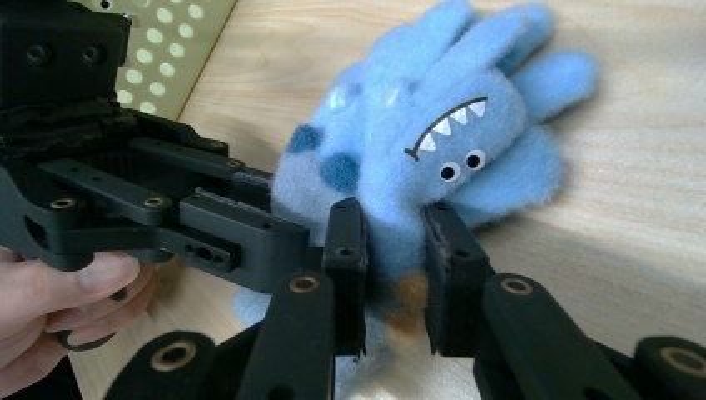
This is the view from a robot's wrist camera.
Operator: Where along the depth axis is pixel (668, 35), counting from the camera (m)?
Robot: 0.095m
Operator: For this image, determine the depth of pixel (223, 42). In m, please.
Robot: 0.262m
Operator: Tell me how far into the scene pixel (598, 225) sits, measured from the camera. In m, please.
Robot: 0.092m
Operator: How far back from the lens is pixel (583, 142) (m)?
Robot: 0.099m
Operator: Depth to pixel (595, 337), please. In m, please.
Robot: 0.085m
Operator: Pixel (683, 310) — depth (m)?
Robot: 0.078m
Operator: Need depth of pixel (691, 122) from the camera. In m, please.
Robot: 0.086m
